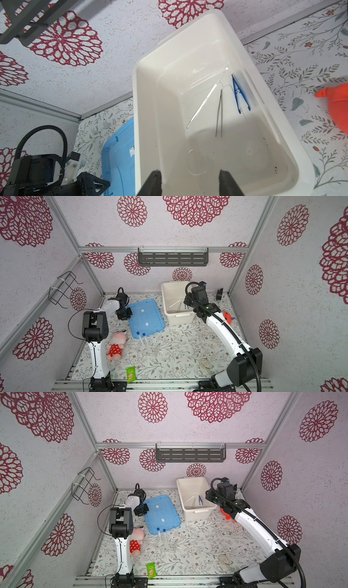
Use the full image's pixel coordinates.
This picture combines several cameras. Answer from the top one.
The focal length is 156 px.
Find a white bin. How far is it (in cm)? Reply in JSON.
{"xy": [144, 124], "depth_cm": 31.0}
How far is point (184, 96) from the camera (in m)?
0.488
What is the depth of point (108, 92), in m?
0.656
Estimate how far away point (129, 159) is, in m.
0.489
